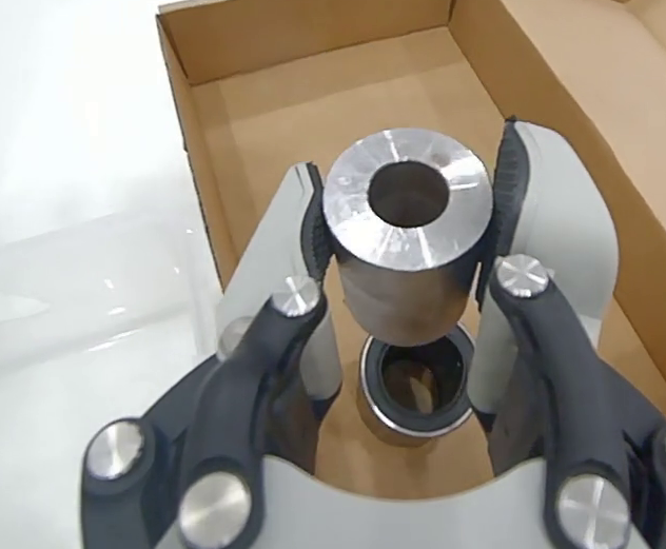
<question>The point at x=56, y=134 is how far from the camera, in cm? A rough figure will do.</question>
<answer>Roughly 35 cm</answer>
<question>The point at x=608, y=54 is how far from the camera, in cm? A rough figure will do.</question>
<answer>Roughly 31 cm</answer>
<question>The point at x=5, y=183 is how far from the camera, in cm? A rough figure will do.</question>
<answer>Roughly 34 cm</answer>
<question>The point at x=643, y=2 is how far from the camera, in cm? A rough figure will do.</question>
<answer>Roughly 38 cm</answer>
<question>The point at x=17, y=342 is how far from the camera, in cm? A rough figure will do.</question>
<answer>Roughly 28 cm</answer>
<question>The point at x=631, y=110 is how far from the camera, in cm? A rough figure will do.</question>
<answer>Roughly 28 cm</answer>
